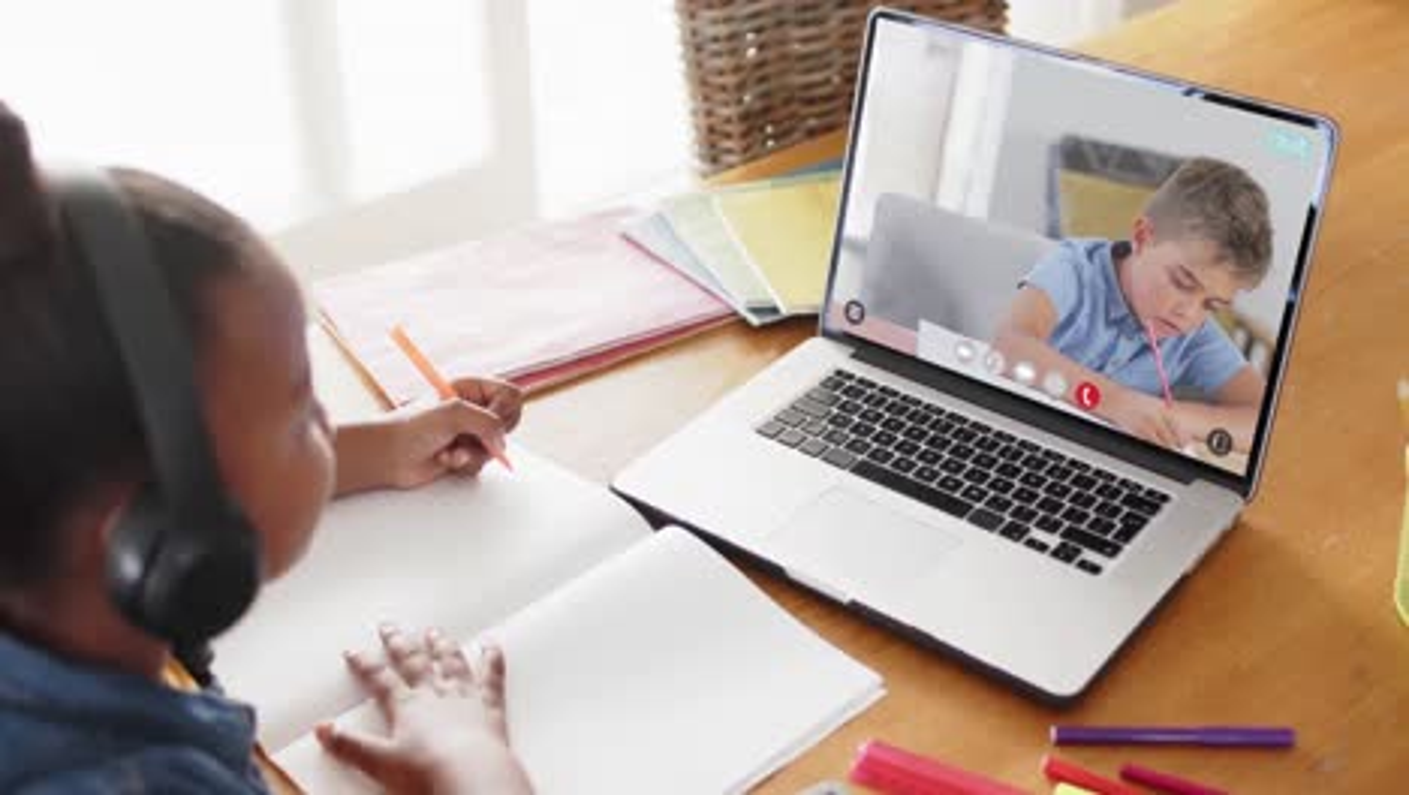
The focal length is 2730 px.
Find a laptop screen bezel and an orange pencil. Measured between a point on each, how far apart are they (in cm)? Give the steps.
Laptop screen bezel: pixel (1037, 408), depth ≈ 169.8 cm
Orange pencil: pixel (438, 380), depth ≈ 175.4 cm
Offset in the image plane ≈ 37.9 cm
Depth offset = 175.4 - 169.8 = 5.6 cm
Straight-line distance = sqrt(offset in the image plane^2 + depth offset^2) = sqrt(37.9^2 + 5.6^2) = 38.3 cm
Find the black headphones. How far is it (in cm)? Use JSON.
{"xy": [185, 486], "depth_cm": 119.8}
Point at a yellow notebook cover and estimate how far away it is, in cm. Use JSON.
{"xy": [787, 236], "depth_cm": 194.0}
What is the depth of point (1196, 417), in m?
1.631
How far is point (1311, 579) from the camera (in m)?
1.601
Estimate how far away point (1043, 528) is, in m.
1.618
